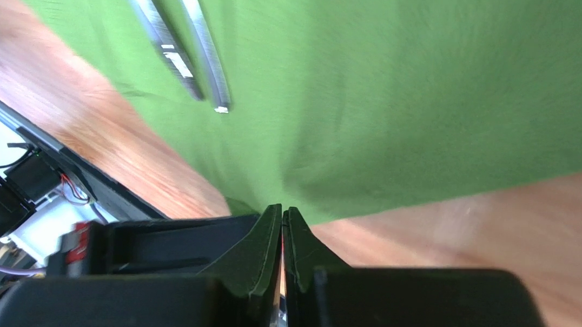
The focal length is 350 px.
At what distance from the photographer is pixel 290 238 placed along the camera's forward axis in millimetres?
104

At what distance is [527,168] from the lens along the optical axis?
0.086 metres

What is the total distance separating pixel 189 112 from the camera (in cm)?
17.3

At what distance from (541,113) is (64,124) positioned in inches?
16.55

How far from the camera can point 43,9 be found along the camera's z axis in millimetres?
203

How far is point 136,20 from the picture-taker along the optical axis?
145mm

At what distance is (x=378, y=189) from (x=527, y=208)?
0.146 ft

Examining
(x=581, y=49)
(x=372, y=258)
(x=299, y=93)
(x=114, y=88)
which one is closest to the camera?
(x=581, y=49)

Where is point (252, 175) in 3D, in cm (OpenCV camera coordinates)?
(-1.9, 0.6, 17.6)

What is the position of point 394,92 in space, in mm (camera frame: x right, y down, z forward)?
(27, -19, 93)

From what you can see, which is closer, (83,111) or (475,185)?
(475,185)

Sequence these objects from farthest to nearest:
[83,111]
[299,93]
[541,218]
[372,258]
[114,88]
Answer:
[83,111], [114,88], [372,258], [299,93], [541,218]

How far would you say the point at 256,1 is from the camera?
0.333 feet

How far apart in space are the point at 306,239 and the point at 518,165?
0.190ft

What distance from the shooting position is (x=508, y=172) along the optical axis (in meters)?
0.089

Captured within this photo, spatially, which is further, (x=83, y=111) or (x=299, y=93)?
(x=83, y=111)

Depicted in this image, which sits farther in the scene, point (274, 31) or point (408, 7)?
point (274, 31)

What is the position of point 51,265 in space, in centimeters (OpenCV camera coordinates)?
(-11.6, 5.0, 16.4)

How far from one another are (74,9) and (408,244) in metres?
0.195

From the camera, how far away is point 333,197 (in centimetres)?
14.4

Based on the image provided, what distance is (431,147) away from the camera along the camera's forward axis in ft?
0.323

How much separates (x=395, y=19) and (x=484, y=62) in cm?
2.2
